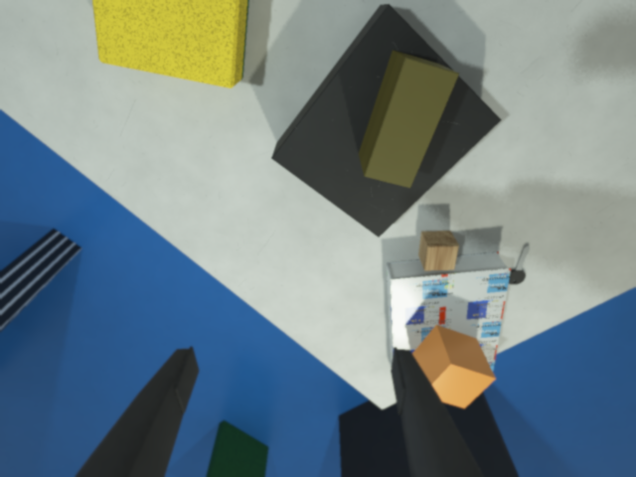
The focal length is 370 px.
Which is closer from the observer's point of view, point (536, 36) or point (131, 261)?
point (536, 36)

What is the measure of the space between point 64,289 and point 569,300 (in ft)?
5.755

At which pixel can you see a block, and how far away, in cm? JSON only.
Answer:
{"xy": [404, 117], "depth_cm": 23.0}

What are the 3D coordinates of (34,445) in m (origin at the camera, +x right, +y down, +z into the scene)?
(-1.660, 1.213, 2.159)

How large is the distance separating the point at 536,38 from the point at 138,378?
2.057 m

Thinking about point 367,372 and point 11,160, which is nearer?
point 367,372

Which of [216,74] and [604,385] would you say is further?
[604,385]

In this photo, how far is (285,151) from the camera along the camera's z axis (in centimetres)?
29.0

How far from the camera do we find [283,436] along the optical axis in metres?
2.090

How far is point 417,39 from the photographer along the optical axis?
249 millimetres

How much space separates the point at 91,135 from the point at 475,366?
425 millimetres

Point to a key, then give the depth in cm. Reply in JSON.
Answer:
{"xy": [518, 271], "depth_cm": 40.0}

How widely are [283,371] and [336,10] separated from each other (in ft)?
5.687

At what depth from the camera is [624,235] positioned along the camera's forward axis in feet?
1.241

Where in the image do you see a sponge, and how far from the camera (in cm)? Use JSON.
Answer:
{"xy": [175, 38], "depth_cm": 25.2}

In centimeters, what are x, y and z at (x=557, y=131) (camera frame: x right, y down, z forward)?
(21.1, -9.4, 32.4)

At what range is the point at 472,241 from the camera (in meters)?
0.384

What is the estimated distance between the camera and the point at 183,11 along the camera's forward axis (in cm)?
24.4

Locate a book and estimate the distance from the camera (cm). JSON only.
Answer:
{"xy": [447, 300], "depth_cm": 38.7}

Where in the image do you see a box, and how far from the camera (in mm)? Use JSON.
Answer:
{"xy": [348, 117], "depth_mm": 276}

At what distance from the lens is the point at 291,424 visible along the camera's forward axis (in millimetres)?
2029

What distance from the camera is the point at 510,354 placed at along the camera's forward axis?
1.720 m
